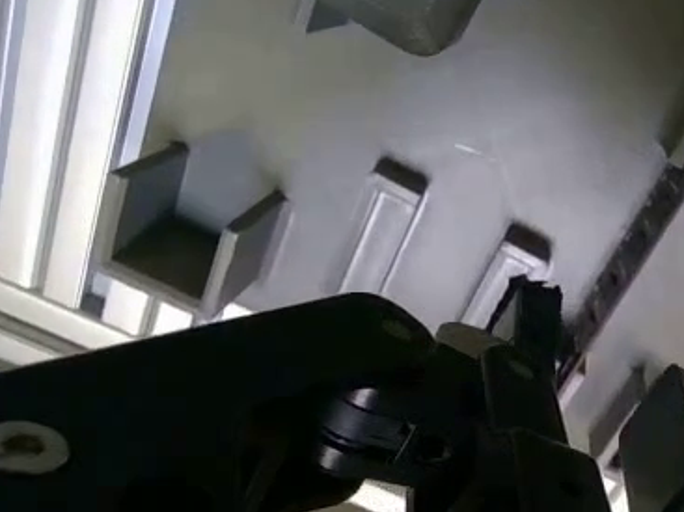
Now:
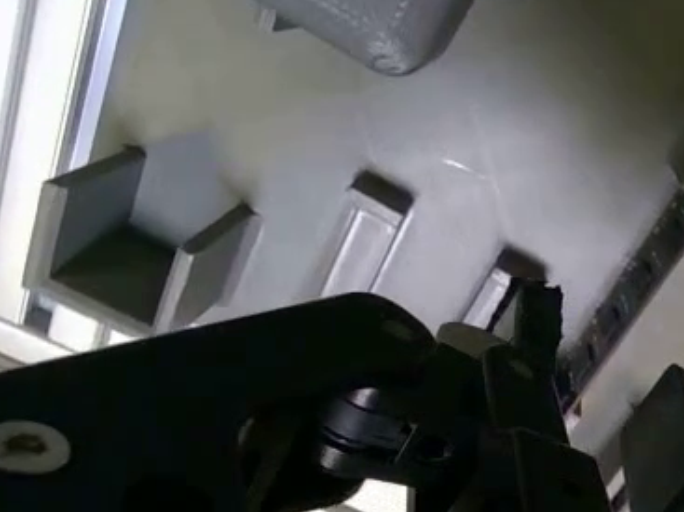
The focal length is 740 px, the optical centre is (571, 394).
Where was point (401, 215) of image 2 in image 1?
[419, 195]
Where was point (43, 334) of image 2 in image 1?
[97, 318]
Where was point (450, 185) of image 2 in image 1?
[461, 168]
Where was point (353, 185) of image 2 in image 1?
[375, 169]
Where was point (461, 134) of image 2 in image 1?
[470, 121]
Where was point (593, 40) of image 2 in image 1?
[586, 31]
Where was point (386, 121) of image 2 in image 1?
[403, 111]
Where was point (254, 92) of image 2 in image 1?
[285, 89]
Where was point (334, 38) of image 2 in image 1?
[377, 28]
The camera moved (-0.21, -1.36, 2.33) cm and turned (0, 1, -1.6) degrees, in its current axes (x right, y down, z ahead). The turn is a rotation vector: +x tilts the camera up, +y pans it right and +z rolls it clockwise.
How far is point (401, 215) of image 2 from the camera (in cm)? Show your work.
Match in image 1: (419, 195)
Lens distortion: small
With the camera's turn undone = (419, 195) rotated by (0, -1, 1.6) degrees = (411, 190)
Shift in y = 190 − 215 = -25 px
Pixels from centre = 190 − 394 = -204 px
Depth = (focal length × move down − pixels from centre × move ahead) / shift = (740 × (-1.36) − (-204) × 2.33) / (-25) = (-1006.4 − (-475.32)) / (-25) = -531.08 / (-25) = 21.2 cm
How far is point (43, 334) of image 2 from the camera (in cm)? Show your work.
Match in image 1: (97, 318)
Lens distortion: too large to triangulate
Depth ≈ 25.4 cm
